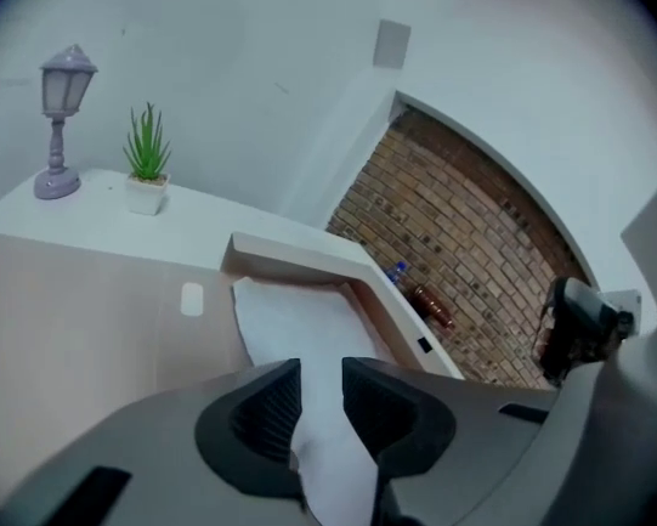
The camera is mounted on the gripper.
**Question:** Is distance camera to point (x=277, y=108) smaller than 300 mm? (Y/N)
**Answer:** N

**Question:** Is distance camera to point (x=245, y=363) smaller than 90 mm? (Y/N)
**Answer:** N

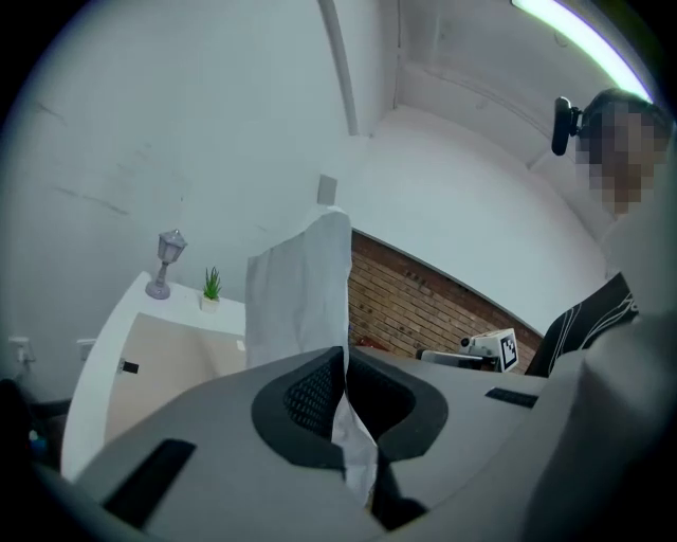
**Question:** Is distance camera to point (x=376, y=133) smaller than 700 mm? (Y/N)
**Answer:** N

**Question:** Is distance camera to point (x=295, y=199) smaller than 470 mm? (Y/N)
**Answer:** N

